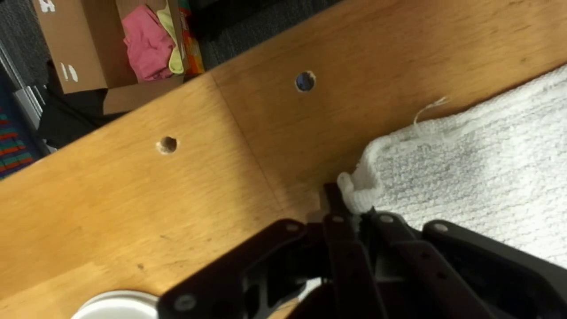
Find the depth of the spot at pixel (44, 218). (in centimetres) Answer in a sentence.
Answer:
Measured from the camera, the spot at pixel (44, 218) is 19.3 centimetres away.
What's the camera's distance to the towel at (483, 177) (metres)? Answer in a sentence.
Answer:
From the viewpoint of this photo, the towel at (483, 177) is 0.166 metres away.
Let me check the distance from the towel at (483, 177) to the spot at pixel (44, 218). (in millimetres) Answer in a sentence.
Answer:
Measured in 3D, the distance from the towel at (483, 177) to the spot at pixel (44, 218) is 246 millimetres.
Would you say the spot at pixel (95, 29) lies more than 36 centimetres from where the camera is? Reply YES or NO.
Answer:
YES
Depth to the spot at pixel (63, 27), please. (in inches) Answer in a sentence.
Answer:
In camera coordinates, the spot at pixel (63, 27) has a depth of 31.0 inches.
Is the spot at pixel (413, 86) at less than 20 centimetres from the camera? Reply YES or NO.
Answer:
YES
